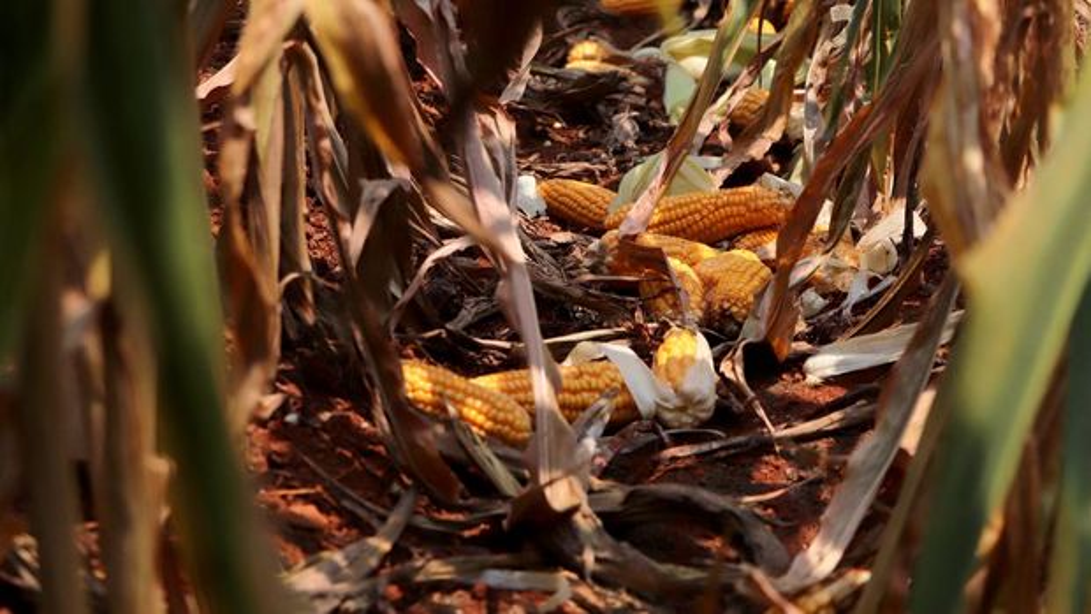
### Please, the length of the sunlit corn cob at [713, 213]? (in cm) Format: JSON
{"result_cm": 17}

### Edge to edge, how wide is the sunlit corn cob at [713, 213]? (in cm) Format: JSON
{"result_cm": 5}

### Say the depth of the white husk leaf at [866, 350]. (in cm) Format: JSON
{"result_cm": 201}

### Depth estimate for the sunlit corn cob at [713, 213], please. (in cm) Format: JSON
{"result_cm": 229}

